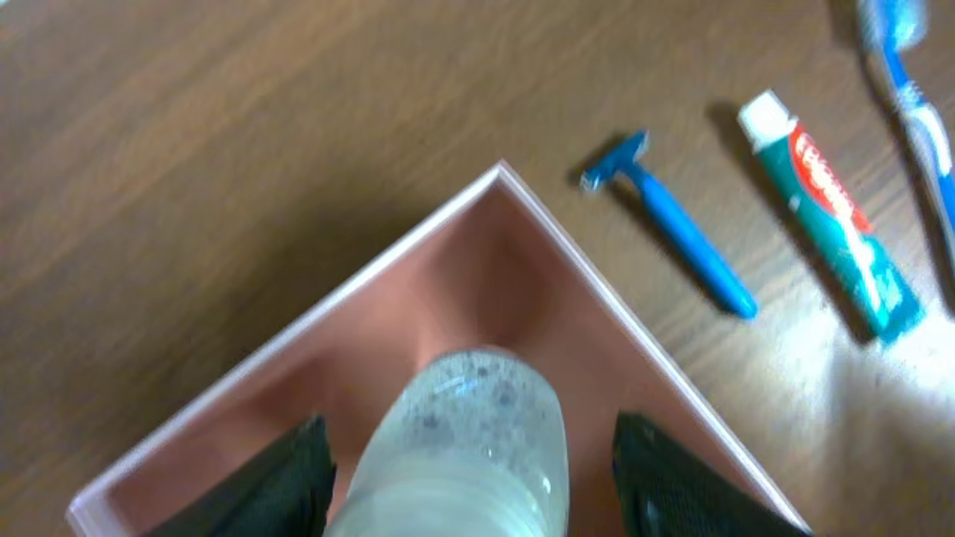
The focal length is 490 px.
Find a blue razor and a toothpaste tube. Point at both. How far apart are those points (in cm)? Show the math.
Blue razor: at (697, 251), depth ≈ 25.0 cm
Toothpaste tube: at (833, 221), depth ≈ 24.6 cm
Gap in the image plane ≈ 7.0 cm
Depth gap = 25.0 − 24.6 = 0.4 cm
Total distance = √(gap in the image plane² + depth gap²) = √(7.0² + 0.4²) = 7.0 cm
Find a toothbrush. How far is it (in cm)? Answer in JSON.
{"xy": [881, 32], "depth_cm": 26.3}
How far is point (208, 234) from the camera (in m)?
0.268
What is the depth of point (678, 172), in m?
0.267
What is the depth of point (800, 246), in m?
0.263
